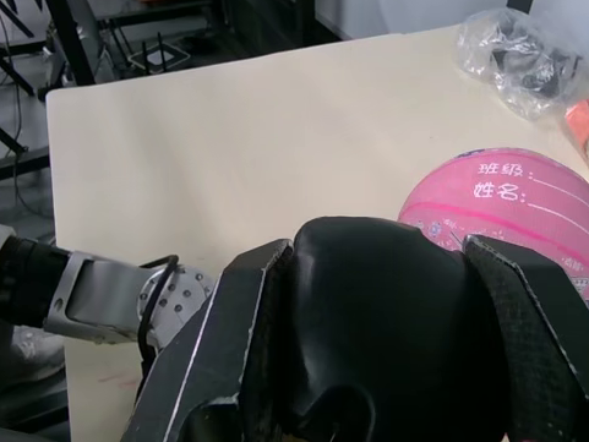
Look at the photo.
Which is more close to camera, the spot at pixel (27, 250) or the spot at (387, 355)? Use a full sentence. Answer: Of the spot at pixel (27, 250) and the spot at (387, 355), the shallower in depth is the spot at (387, 355).
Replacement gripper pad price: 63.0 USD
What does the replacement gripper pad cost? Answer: The replacement gripper pad costs 63.0 USD.
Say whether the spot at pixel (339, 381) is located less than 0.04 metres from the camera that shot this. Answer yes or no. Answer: no
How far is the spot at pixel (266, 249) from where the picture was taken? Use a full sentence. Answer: Seen from the camera, the spot at pixel (266, 249) lies at a depth of 0.092 metres.
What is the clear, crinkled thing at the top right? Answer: It looks like a clear plastic bag with something dark inside.
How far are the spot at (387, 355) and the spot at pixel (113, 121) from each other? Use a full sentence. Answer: As the crow flies, the spot at (387, 355) to the spot at pixel (113, 121) is 0.700 metres.
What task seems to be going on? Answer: A gripper seems to be working over a table, near a round pink object with white writing.
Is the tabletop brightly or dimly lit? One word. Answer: Brightly
